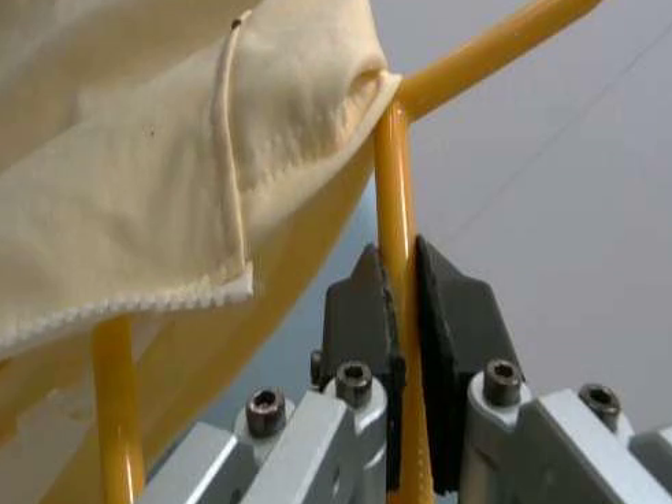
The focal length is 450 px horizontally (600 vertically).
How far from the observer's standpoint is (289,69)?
5.40 inches

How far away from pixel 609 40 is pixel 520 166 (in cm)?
16.1

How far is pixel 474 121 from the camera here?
2.175 ft

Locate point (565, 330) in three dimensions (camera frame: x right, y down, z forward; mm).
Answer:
(315, 80, 589)

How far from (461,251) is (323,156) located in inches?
22.42

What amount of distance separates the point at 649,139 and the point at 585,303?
179 millimetres

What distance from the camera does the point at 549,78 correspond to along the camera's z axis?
611mm

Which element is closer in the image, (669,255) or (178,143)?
(178,143)

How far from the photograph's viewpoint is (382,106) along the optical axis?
5.53 inches

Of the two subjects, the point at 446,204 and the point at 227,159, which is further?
the point at 446,204

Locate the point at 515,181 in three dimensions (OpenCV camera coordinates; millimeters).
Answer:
(266, -78, 650)

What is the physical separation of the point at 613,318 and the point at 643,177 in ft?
0.475

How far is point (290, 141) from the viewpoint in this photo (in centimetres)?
13.6

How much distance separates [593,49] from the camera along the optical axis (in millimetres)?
583

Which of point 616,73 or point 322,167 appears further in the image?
point 616,73

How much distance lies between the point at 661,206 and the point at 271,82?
61.0cm

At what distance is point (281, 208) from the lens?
0.438 feet

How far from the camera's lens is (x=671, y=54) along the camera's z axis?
544 millimetres

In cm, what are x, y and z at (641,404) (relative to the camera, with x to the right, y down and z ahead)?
(39.4, 14.7, 54.6)

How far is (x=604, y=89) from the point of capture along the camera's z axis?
0.580m

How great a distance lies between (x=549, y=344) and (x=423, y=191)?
24.7 centimetres
